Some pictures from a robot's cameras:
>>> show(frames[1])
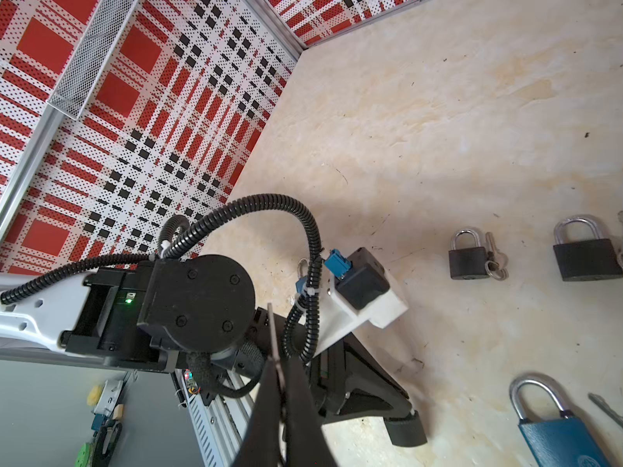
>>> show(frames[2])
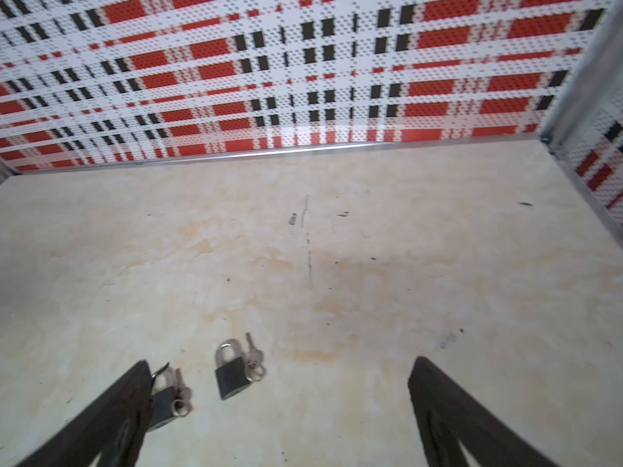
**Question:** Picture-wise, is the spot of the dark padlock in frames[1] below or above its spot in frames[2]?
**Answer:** Above.

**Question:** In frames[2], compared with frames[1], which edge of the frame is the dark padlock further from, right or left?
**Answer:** Right.

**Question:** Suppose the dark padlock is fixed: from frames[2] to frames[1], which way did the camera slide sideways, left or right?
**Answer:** Left.

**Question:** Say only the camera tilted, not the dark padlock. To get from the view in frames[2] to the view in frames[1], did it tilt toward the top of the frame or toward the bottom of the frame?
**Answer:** Toward the bottom of the frame.

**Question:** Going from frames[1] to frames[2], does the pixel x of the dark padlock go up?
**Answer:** No.

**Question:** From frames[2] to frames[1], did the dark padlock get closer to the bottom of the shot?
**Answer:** No.

